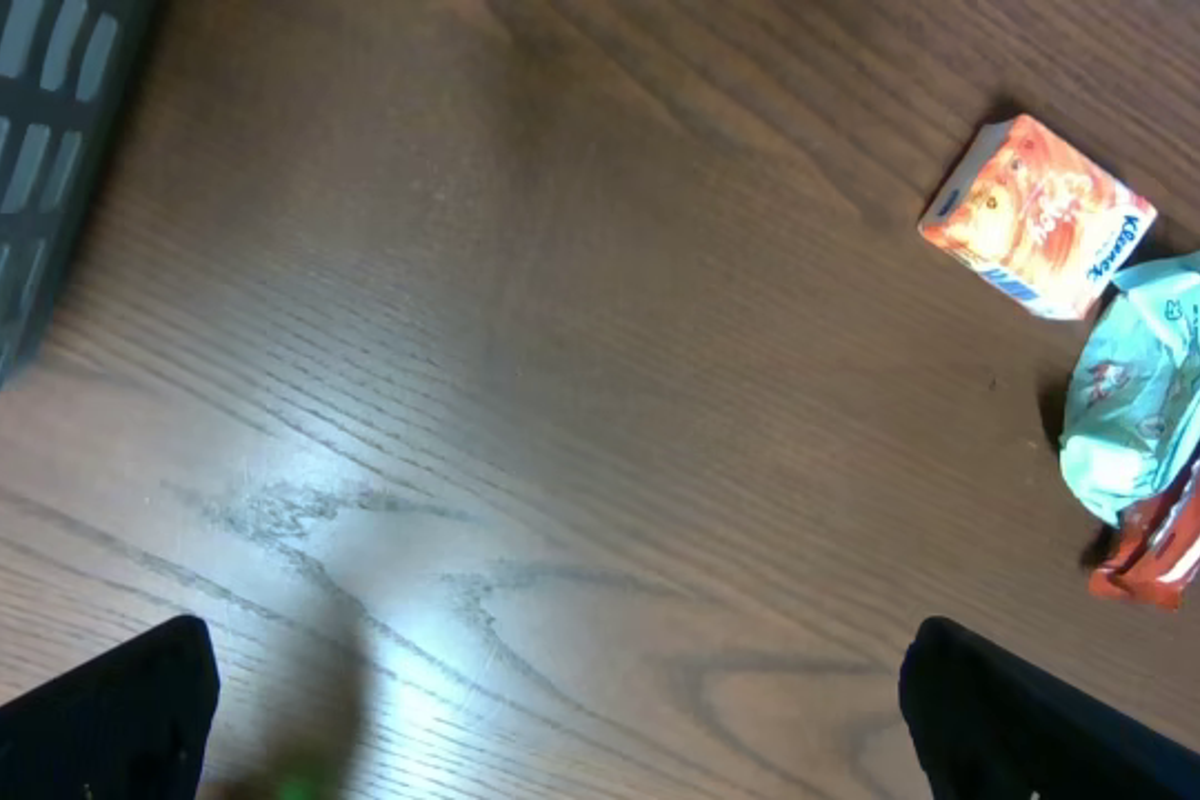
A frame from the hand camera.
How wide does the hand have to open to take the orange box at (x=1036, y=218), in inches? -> Just about 3.0 inches.
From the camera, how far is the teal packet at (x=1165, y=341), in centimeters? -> 29.7 centimeters from the camera.
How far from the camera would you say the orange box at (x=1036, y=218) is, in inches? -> That's 11.1 inches.
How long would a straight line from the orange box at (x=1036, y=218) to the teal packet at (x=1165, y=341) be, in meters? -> Approximately 0.080 meters.
